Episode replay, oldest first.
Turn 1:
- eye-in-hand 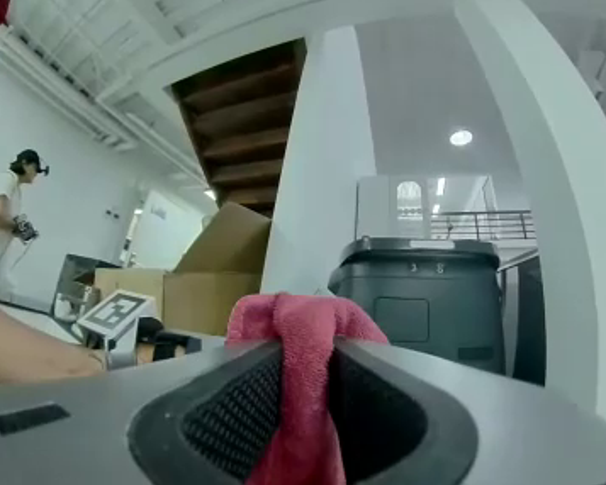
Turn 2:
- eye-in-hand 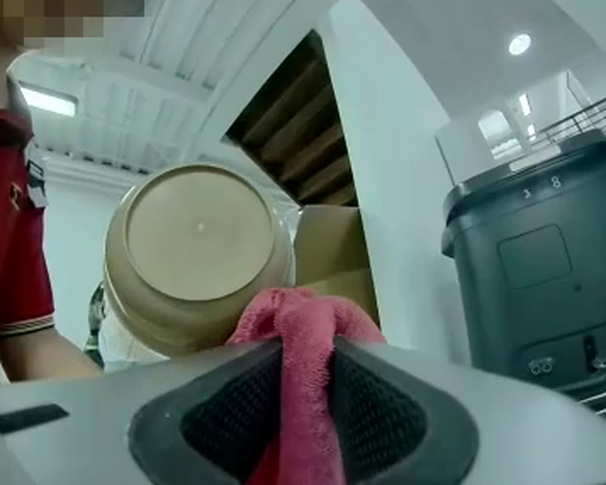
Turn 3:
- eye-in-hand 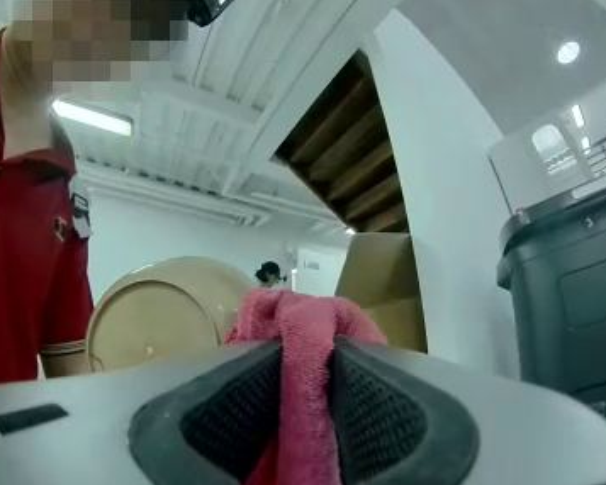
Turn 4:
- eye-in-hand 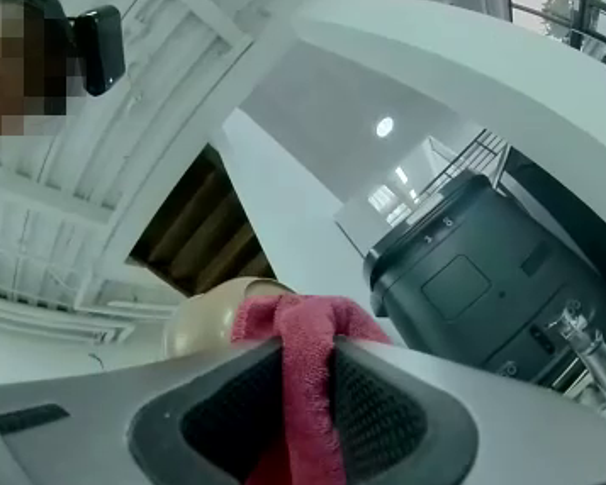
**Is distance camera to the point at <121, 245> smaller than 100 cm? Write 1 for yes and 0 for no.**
0

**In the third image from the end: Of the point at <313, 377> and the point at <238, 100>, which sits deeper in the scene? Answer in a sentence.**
Of the point at <313, 377> and the point at <238, 100>, the more distant from the viewpoint is the point at <238, 100>.

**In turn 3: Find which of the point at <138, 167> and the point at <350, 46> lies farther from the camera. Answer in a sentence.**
Looking at the point at <138, 167> and the point at <350, 46>, the one further back is the point at <138, 167>.

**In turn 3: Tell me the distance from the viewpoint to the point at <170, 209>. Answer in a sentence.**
From the lens, the point at <170, 209> is about 330.1 cm away.

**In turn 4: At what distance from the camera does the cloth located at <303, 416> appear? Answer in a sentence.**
The range from the camera to the cloth located at <303, 416> is 10.0 cm.

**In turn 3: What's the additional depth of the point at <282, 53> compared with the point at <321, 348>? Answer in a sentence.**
Behind the point at <321, 348>, at a greater camera distance, sits the point at <282, 53>, by 151.8 cm.

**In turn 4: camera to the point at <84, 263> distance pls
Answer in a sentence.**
Measured from the camera, the point at <84, 263> is 212.4 cm away.

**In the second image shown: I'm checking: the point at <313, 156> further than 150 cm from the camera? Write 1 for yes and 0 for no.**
1

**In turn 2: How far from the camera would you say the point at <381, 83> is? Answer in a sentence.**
Seen from the camera, the point at <381, 83> lies at a depth of 127.0 cm.

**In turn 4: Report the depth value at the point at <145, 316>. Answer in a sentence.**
The estimated depth of the point at <145, 316> from the camera is 292.9 cm.

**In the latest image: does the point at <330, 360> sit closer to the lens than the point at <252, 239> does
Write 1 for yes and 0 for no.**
1

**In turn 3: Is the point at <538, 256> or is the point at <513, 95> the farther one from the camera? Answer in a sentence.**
Ranking the point at <538, 256> and the point at <513, 95> by depth, the farther comes out as the point at <513, 95>.

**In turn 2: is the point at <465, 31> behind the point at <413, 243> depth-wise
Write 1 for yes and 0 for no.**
1

